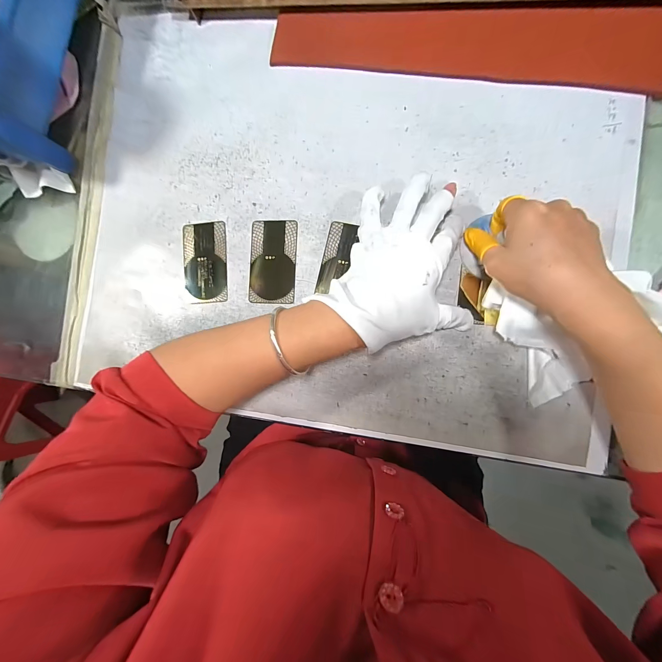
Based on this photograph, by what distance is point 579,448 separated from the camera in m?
0.269

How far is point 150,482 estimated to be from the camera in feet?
0.644

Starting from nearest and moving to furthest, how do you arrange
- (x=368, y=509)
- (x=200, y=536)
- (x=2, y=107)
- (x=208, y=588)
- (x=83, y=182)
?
(x=208, y=588) → (x=200, y=536) → (x=368, y=509) → (x=2, y=107) → (x=83, y=182)

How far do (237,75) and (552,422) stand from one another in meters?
0.471

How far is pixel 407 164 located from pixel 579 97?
0.540 feet

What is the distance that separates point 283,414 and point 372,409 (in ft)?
0.293

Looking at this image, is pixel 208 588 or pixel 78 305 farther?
pixel 78 305

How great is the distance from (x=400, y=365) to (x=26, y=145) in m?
0.436

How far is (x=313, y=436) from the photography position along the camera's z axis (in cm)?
40.1

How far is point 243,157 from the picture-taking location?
325 millimetres

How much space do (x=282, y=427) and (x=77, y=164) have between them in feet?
1.367

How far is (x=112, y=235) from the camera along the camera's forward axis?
34.8 centimetres

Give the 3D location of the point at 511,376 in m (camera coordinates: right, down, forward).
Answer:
(0.165, 0.042, 0.279)

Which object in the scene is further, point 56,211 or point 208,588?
point 56,211

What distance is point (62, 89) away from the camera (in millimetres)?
353

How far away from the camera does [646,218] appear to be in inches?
10.82

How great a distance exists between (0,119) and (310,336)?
14.00 inches

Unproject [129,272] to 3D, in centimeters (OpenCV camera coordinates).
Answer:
(-22.7, -6.5, 34.3)

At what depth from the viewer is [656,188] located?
0.898 ft

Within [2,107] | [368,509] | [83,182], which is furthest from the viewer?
[83,182]

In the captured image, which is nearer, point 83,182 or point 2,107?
point 2,107

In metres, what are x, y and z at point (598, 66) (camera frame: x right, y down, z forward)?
(0.247, -0.245, 0.281)

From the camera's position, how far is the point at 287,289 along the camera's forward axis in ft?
1.021
